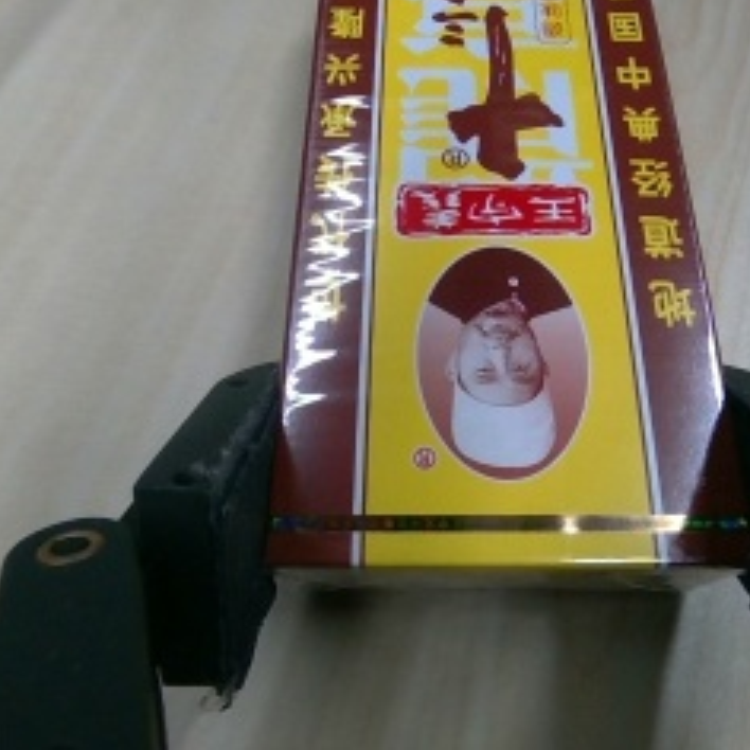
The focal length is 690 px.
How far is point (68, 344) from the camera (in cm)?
11.8
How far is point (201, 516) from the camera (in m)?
0.06
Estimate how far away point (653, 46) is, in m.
0.11
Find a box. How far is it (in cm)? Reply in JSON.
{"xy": [506, 446], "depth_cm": 7.8}
